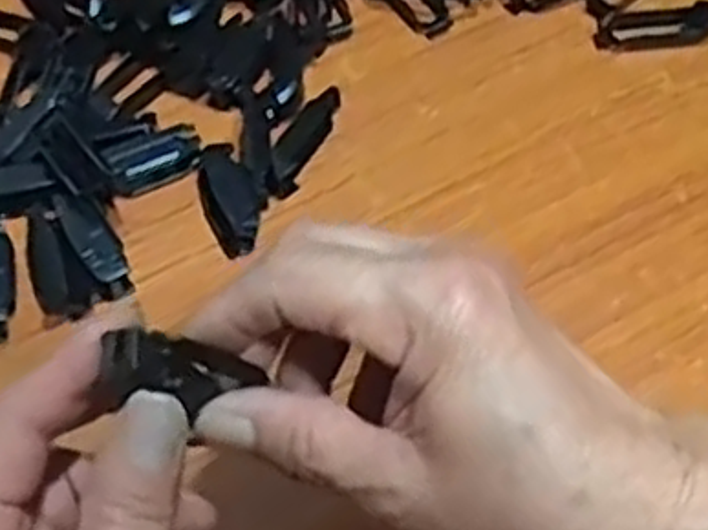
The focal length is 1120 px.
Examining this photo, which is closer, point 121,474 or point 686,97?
point 121,474

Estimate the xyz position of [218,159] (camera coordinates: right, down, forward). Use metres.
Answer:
(-0.057, -0.044, 0.472)

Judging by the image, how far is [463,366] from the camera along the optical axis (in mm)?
268

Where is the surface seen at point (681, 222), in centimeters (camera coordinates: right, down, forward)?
(13.7, -1.8, 46.6)

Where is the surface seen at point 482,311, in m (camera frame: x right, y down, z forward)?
(0.031, 0.011, 0.271)

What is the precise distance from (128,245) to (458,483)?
0.235 m

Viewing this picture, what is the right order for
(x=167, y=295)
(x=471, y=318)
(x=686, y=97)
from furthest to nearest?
1. (x=686, y=97)
2. (x=167, y=295)
3. (x=471, y=318)

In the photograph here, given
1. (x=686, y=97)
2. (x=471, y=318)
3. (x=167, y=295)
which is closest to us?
(x=471, y=318)

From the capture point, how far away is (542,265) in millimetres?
460

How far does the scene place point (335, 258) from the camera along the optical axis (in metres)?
0.283

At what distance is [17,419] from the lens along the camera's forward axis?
28.8cm

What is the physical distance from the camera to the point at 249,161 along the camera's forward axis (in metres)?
0.474

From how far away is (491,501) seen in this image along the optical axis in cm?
27.2

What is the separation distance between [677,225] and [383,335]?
23.1cm

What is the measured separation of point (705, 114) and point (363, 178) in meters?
0.158

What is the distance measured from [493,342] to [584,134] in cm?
24.7

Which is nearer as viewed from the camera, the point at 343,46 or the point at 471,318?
the point at 471,318

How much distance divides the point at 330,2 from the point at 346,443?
289 millimetres

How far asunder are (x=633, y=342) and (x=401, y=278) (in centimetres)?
19.0

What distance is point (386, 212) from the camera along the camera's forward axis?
18.58 inches

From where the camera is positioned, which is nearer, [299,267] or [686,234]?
[299,267]

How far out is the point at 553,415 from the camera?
27.1 centimetres

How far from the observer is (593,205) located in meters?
0.474
